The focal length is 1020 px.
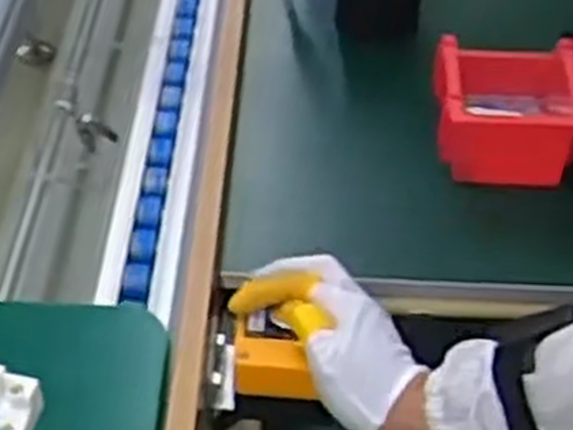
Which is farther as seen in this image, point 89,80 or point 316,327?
point 89,80

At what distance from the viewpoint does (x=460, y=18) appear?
1188mm

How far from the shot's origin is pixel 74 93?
188.3 centimetres

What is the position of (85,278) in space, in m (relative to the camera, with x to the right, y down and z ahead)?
(-0.382, 0.120, 1.900)

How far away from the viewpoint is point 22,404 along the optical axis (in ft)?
1.50

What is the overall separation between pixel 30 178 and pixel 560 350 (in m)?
1.27

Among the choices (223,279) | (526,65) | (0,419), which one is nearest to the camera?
(0,419)

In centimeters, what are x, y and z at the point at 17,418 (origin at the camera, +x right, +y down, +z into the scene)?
(-12.4, 9.3, 45.4)

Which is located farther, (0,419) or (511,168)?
(511,168)

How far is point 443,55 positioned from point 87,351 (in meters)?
0.42

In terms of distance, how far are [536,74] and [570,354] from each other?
1.408 ft

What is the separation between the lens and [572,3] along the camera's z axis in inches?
47.92

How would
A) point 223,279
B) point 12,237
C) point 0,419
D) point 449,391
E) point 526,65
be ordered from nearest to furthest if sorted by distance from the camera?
point 0,419 < point 449,391 < point 223,279 < point 526,65 < point 12,237

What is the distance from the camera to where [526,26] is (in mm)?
1221

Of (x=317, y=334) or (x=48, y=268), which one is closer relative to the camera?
(x=317, y=334)

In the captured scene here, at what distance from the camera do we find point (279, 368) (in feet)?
2.26

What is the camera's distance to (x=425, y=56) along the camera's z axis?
47.32 inches

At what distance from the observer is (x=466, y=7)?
3.869 ft

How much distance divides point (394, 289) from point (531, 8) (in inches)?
21.05

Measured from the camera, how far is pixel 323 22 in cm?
118.9

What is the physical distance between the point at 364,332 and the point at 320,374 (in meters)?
0.04

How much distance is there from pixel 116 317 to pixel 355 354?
0.17m

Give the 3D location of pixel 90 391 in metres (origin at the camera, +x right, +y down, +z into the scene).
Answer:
(-0.129, 0.117, 0.659)
